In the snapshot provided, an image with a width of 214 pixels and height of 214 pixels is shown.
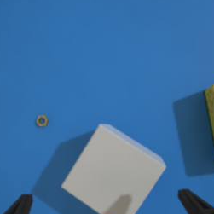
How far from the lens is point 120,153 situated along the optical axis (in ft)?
0.602

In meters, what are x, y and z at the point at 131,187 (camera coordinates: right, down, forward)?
(0.016, 0.056, 0.181)

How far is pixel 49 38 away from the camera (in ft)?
0.831

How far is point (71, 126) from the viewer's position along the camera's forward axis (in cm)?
24.5

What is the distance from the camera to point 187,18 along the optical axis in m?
0.238

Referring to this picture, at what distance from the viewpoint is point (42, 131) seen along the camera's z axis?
0.814 feet

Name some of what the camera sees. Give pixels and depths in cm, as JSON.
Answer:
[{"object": "cube", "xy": [113, 175], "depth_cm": 18.3}, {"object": "nut", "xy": [39, 120], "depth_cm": 24.7}]

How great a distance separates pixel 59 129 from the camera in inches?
9.70

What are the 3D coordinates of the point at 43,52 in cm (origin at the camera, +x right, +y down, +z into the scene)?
(-6.1, -5.1, 25.3)

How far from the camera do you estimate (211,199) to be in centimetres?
22.5

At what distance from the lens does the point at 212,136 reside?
22.4cm
